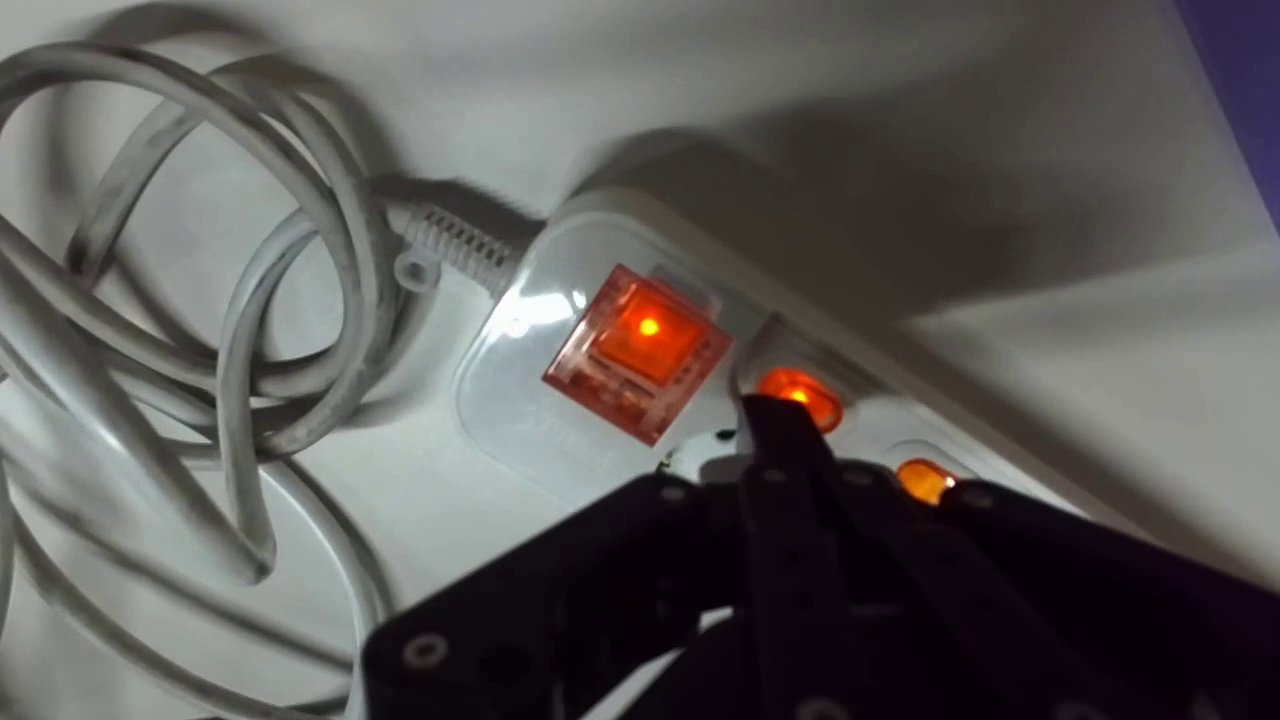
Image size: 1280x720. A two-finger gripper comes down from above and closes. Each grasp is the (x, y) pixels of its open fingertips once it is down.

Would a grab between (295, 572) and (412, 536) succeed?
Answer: Yes

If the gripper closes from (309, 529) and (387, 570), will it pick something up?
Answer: No

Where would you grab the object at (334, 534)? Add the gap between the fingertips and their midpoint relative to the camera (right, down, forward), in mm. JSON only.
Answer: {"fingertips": [[314, 564], [384, 535]], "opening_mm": 29, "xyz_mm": [-98, 62, 244]}

